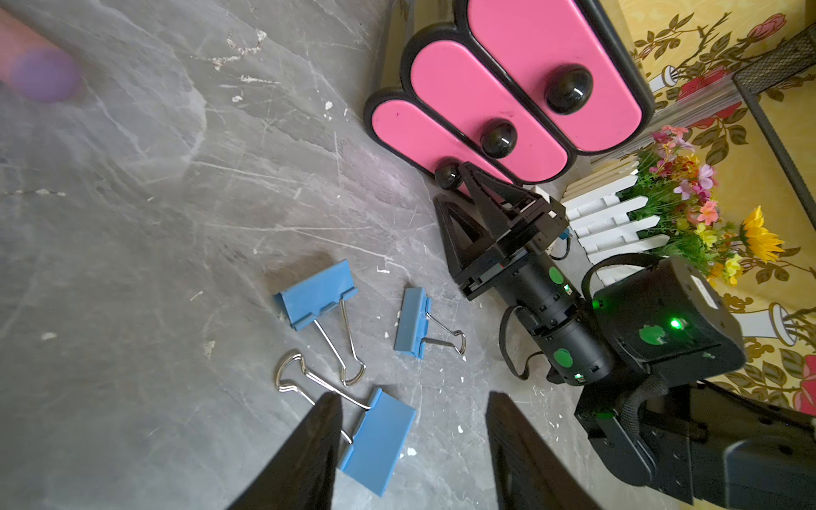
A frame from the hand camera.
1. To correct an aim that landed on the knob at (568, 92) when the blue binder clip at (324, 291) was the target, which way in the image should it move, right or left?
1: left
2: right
1: left
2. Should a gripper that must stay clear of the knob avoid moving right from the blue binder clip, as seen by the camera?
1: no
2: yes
2: yes
